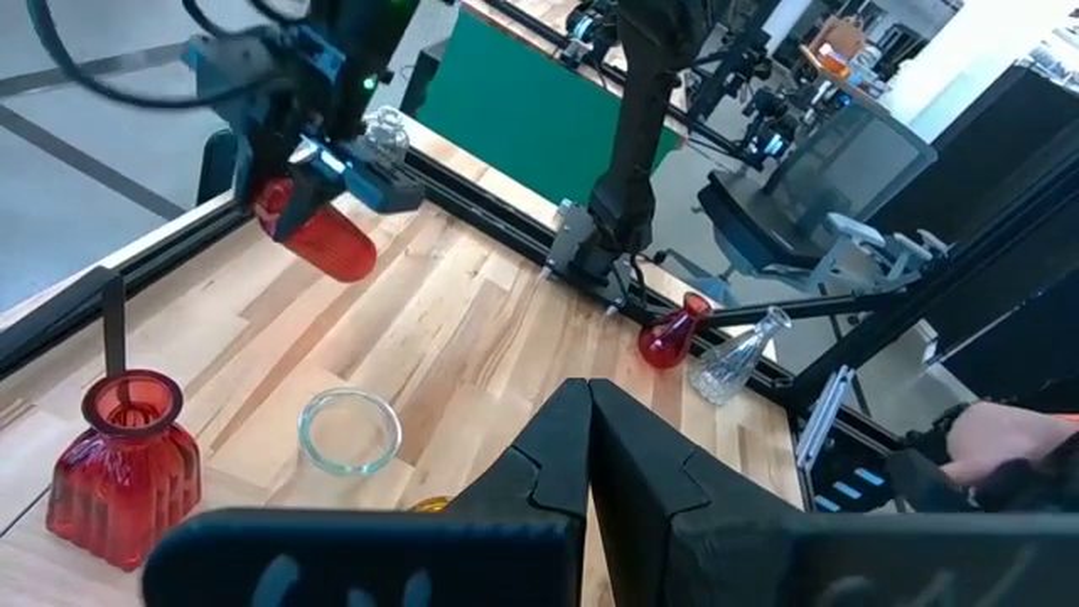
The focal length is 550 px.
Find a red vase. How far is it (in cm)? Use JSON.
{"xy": [125, 494], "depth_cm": 26.5}
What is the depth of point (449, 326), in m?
0.605
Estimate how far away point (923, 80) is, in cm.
420.6
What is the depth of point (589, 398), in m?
0.094
